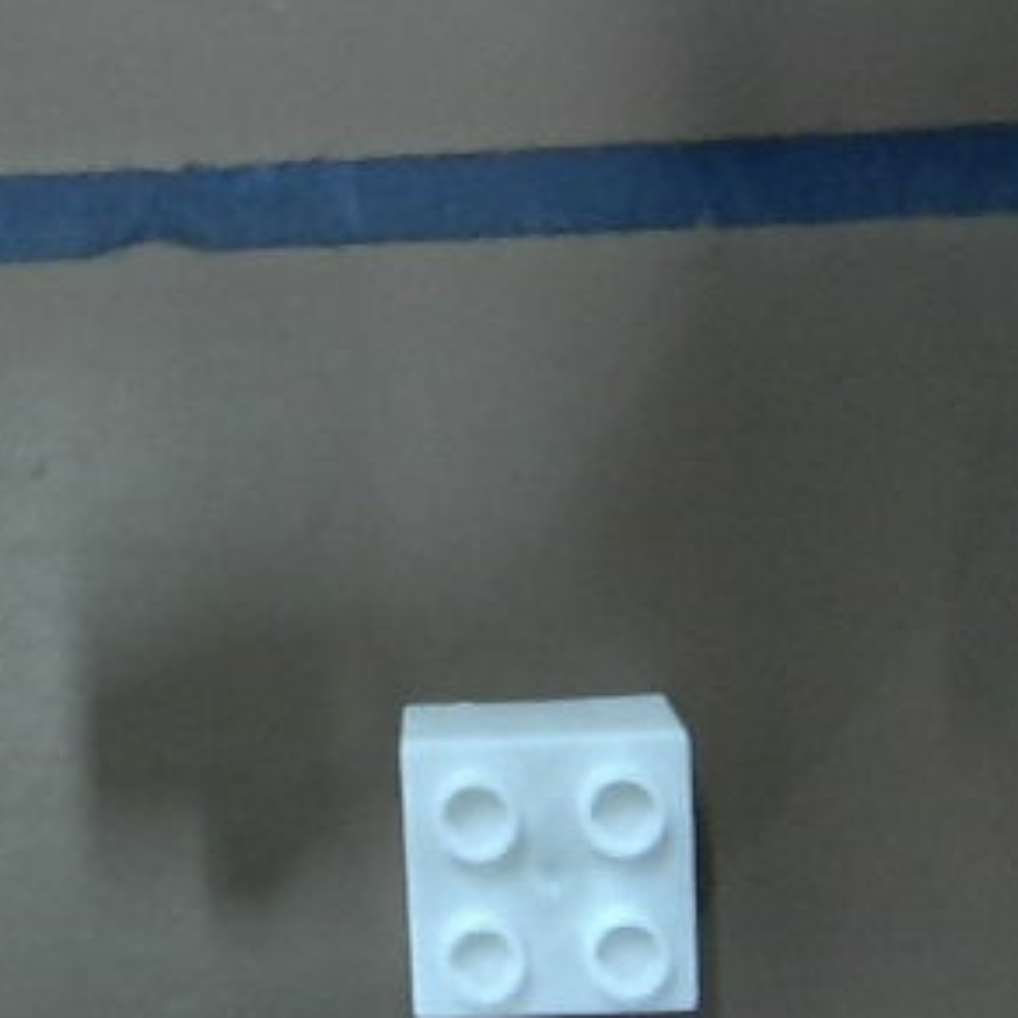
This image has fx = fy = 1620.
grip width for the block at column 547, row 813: 0.032 m
